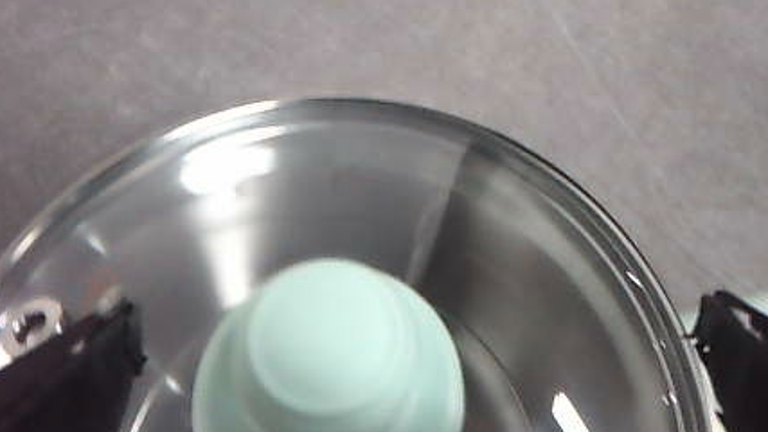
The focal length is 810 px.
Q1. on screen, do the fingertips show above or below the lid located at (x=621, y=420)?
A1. above

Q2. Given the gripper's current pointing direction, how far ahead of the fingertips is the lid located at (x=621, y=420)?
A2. 4.1 centimetres

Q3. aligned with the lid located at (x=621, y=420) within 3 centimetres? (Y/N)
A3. N

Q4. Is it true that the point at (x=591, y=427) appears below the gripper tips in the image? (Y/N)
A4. Y

